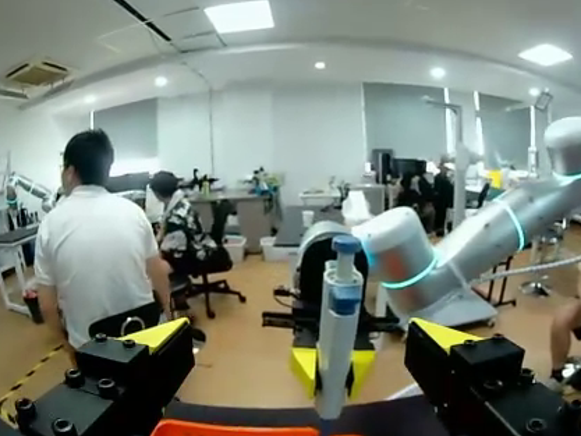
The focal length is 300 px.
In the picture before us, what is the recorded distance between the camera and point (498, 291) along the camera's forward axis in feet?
7.157

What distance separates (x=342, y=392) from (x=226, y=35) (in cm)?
347.8

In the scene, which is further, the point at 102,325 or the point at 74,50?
the point at 74,50

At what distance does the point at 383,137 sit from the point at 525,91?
3.040 meters

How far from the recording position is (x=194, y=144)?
4884mm

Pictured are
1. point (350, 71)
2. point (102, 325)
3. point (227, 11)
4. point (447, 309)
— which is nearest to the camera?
point (102, 325)

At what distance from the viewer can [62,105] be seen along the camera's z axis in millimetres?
3652

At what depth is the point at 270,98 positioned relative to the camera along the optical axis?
4.721m

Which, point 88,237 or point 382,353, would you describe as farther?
point 382,353

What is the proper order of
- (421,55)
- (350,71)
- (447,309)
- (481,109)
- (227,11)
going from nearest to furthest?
(447,309), (227,11), (421,55), (350,71), (481,109)

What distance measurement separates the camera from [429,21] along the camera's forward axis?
233.2cm

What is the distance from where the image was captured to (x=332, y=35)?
9.799 feet

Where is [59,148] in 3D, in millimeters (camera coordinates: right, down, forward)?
(-4268, -1261, 4112)

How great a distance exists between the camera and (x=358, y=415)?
42.7 centimetres

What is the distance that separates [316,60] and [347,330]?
13.360 feet

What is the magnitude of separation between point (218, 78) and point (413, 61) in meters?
2.901

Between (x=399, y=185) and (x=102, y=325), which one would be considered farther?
(x=399, y=185)

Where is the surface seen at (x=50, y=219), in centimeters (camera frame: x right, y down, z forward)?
(-84.2, 0.8, 78.9)

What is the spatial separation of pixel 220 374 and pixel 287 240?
90.6 centimetres

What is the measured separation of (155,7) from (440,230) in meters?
4.668

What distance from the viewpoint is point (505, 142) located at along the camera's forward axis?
4737mm

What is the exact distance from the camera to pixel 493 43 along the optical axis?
2.484 metres

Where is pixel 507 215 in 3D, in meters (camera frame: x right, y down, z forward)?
(0.349, -0.003, 0.383)
